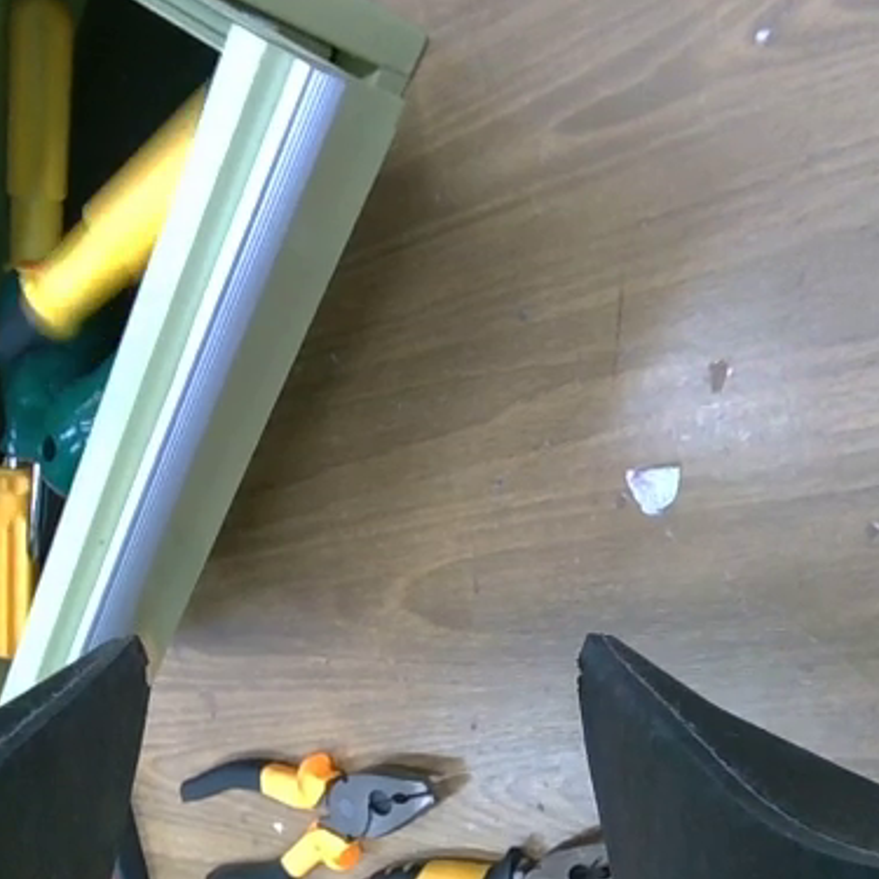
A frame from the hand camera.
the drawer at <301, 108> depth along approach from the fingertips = 3.9 in
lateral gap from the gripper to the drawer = left: 0.5 in
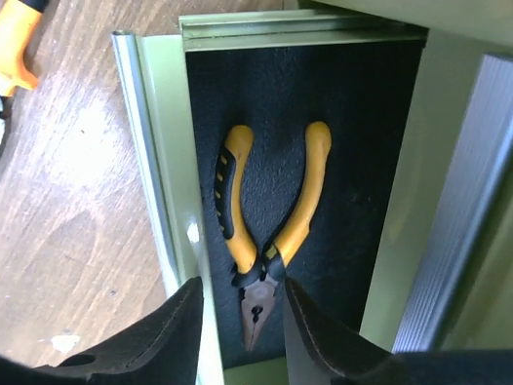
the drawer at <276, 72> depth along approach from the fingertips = 3.4 in
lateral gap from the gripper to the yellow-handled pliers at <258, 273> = right: 0.3 in
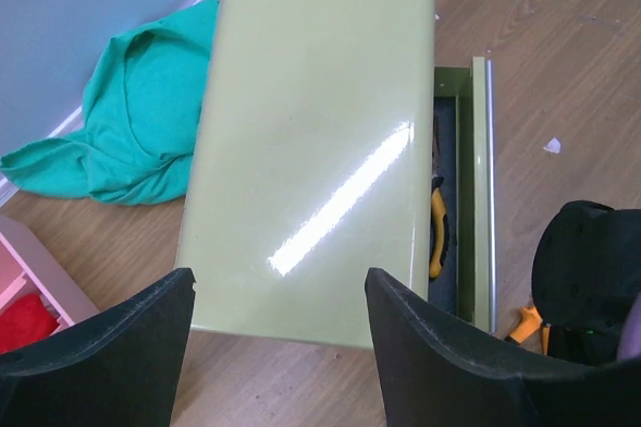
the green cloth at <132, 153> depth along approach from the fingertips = 10.3 in
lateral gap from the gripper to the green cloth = left: 6.5 in
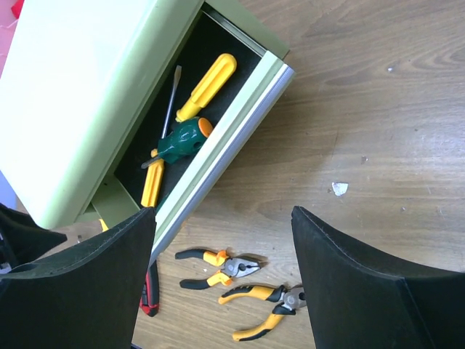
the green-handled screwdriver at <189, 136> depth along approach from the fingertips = 4.8 in
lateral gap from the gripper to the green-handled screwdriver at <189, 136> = left: 1.4 in
